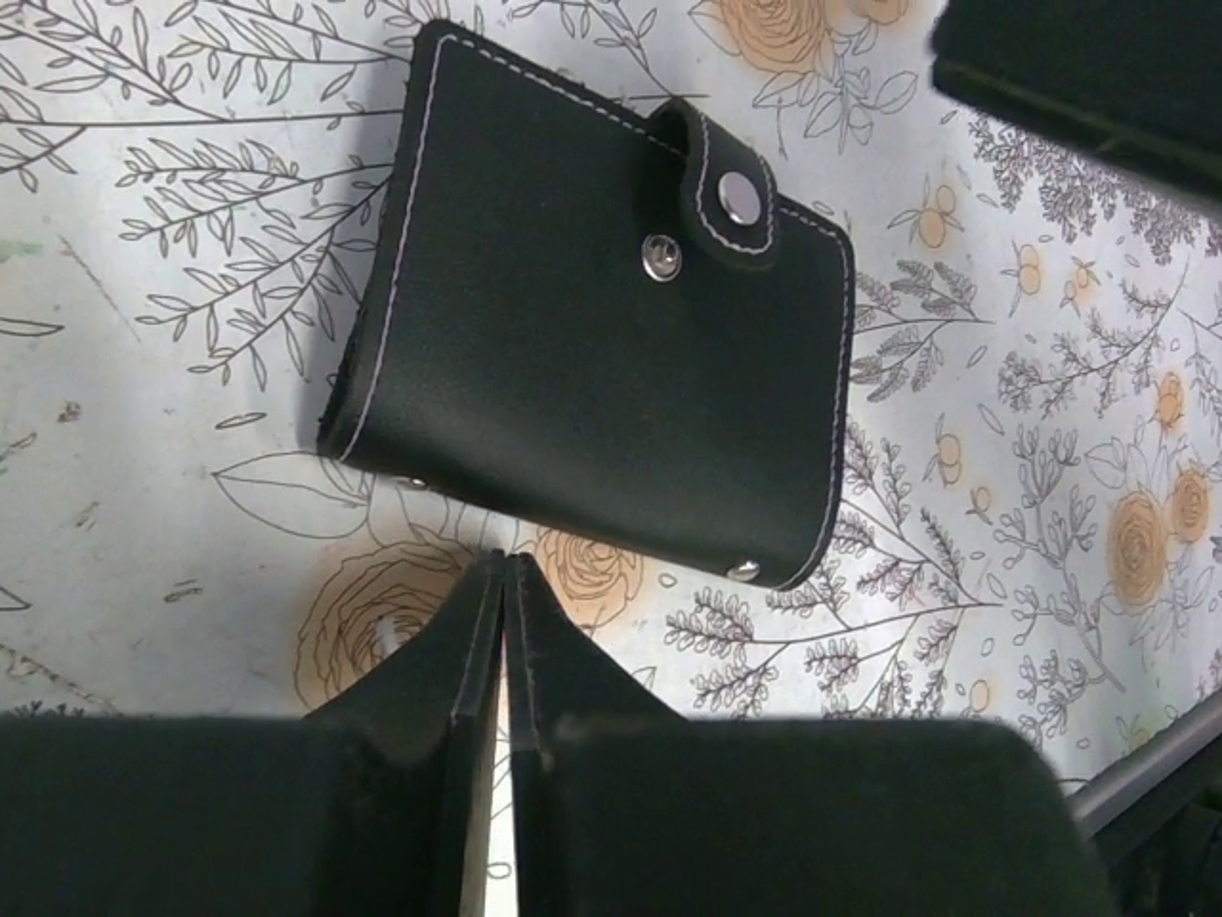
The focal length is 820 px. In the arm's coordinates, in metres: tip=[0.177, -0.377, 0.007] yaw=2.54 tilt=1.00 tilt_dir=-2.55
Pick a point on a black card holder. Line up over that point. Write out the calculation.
Black card holder: at (589, 381)
Where the gripper would land: (493, 568)
Gap right in the picture ≈ 0.008 m
Gap up in the picture ≈ 0.033 m
Picture right, in the arm's axes = (cos(yaw), sin(yaw)) = (cos(2.54), sin(2.54)) = (-0.824, 0.566)
Picture up, in the arm's axes = (-sin(yaw), cos(yaw)) = (-0.566, -0.824)
Move = gap right × picture right + gap up × picture up = 0.008 × (-0.824, 0.566) + 0.033 × (-0.566, -0.824) = (-0.025, -0.023) m
Target = tip + move = (0.177, -0.377) + (-0.025, -0.023) = (0.152, -0.400) m
Length of the move = √((-0.025)² + (-0.023)²) = 0.034 m
Lined up to begin with (within 0.02 m)? 0.034 ≥ 0.02, so no
